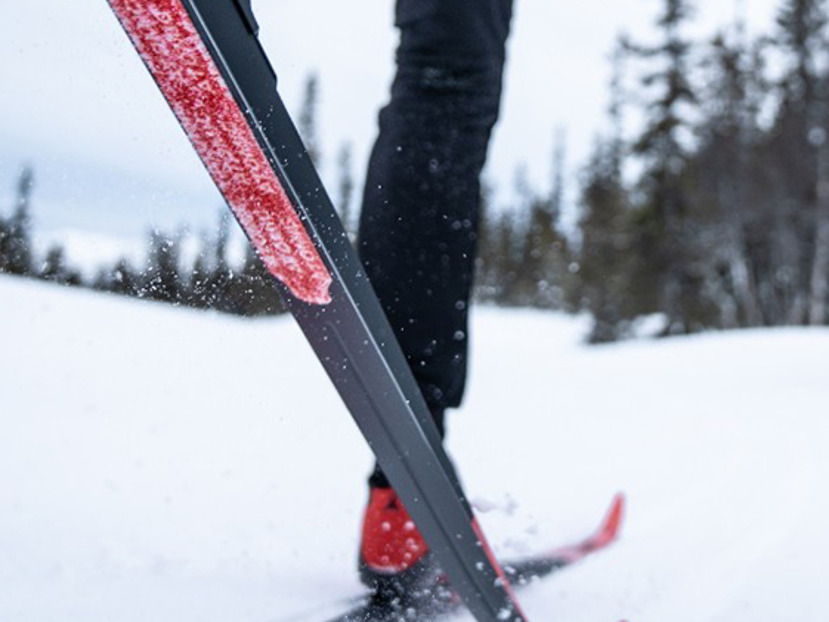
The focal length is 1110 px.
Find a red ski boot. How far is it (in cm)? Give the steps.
Position in the image: (392, 547)
Edge pixels: (379, 488), (402, 596)
Apparent span = sqrt((402 - 379)**2 + (596 - 488)**2) = 110 px
Actual span ~ 8.3 cm
Depth = focal length * actual span / apparent span = 1110 * 8.3 / 110 = 83.8 cm
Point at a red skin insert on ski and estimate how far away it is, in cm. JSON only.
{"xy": [155, 18], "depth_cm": 60.3}
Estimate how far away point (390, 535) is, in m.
0.83
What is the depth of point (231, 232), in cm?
69.7
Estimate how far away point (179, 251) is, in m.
0.70
